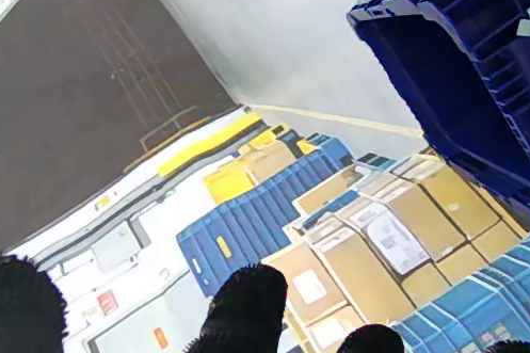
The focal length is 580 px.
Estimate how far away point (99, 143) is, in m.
0.786
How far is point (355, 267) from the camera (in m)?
0.595
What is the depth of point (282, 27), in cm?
78.9
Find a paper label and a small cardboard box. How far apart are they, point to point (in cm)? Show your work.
Paper label: pixel (399, 247), depth ≈ 59.7 cm
Small cardboard box: pixel (314, 292), depth ≈ 59.1 cm
Difference in the image plane ≈ 9.8 cm
Depth difference = 59.7 - 59.1 = 0.6 cm
Straight-line distance = √(difference in the image plane² + depth difference²) = √(9.8² + 0.6²) = 9.8 cm
